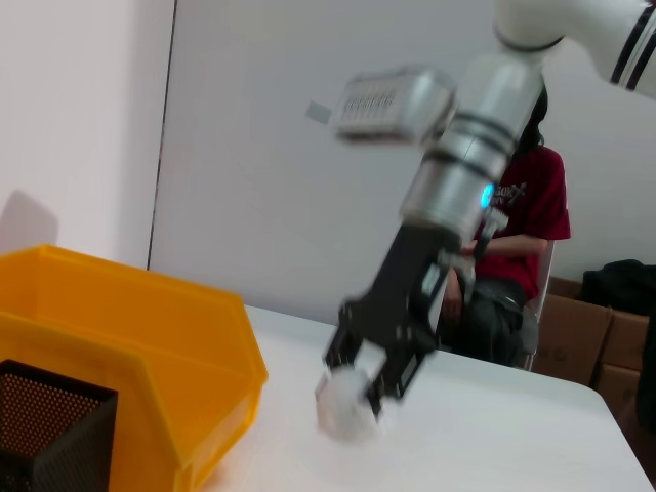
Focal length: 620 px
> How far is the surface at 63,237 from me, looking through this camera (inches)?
26.1 inches
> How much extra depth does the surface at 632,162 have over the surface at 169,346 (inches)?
90.4 inches
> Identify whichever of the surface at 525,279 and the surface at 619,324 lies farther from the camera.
The surface at 619,324
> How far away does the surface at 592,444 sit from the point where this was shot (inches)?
24.3 inches
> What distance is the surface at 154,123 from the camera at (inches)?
31.3 inches
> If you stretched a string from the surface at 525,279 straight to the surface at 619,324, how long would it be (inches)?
26.2 inches
